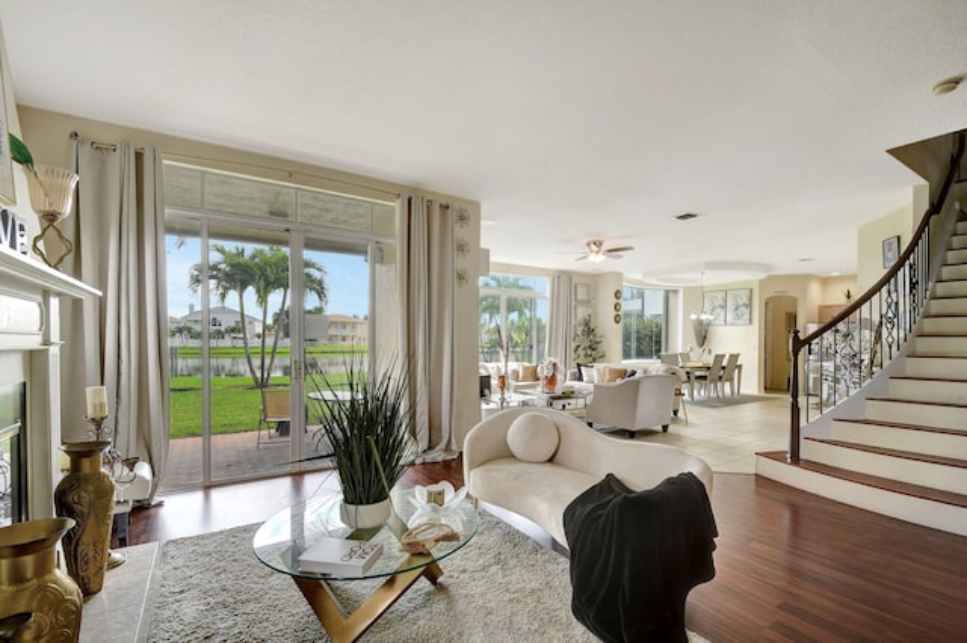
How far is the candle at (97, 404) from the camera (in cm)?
230.3
